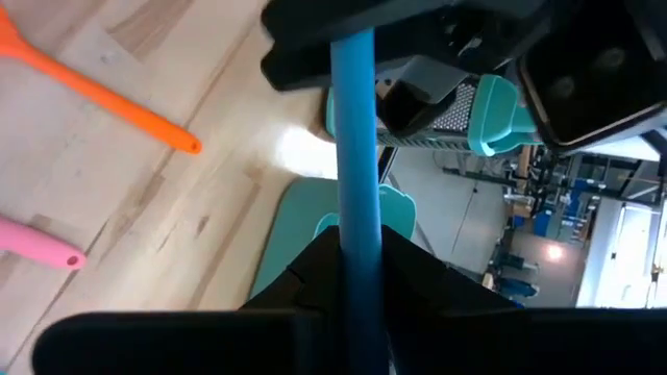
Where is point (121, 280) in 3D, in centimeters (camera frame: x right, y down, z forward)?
(-17.7, 8.0, 28.2)

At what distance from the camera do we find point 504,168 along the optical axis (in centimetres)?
364.4

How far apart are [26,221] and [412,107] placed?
0.25 metres

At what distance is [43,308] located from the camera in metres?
0.24

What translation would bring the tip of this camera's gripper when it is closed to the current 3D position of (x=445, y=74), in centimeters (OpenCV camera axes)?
(3.4, -6.2, 2.2)

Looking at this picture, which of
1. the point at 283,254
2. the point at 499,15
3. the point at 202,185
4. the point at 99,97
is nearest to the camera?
the point at 499,15

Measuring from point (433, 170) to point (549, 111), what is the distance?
3504mm

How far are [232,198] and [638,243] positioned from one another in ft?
16.77

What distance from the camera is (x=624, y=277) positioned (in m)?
3.89

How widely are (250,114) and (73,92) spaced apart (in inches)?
6.17

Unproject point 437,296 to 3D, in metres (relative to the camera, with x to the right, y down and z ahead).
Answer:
(0.020, 0.021, 0.063)

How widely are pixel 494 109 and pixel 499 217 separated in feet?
15.48

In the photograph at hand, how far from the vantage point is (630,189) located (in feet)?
12.67

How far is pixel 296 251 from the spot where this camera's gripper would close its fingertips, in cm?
29.3

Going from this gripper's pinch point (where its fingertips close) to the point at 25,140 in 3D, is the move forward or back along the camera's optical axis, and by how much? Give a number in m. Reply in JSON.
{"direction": "forward", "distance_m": 0.102}

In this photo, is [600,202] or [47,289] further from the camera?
[600,202]

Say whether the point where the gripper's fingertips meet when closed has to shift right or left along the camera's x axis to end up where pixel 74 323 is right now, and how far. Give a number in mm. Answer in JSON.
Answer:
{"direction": "left", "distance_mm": 37}

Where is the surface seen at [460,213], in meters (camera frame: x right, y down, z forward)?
(1.779, 0.382, 4.708)

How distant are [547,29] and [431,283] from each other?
10.0cm

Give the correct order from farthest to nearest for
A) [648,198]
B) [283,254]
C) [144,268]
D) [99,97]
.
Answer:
[648,198] > [283,254] > [144,268] > [99,97]

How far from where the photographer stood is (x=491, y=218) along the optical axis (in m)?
4.66

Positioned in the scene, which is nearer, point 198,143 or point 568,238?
point 198,143

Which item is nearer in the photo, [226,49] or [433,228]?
[226,49]

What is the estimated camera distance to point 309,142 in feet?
1.45

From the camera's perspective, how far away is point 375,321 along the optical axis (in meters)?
0.09

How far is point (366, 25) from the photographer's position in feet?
0.28

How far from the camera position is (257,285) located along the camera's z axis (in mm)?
409
